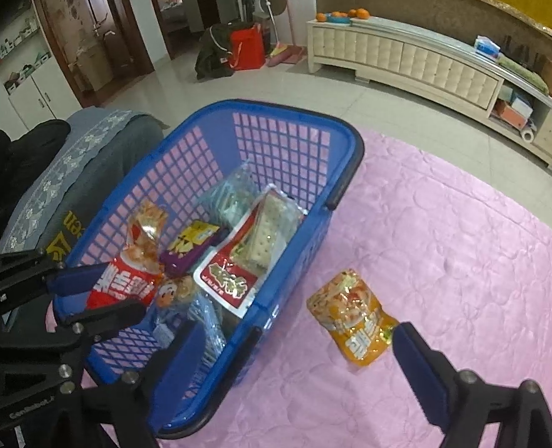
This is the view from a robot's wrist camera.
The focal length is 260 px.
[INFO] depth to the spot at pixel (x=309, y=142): 23 cm
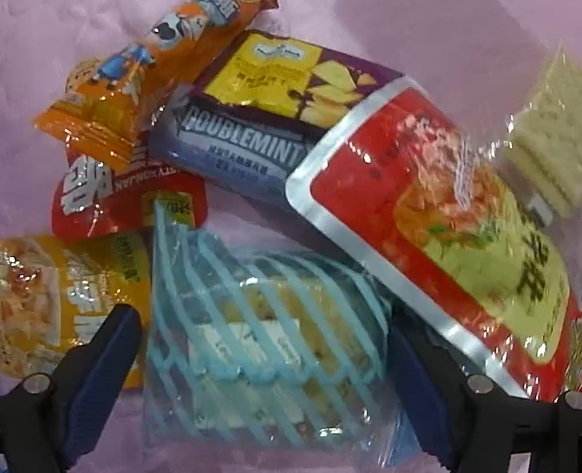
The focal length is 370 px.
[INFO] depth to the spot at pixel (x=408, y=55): 14 cm
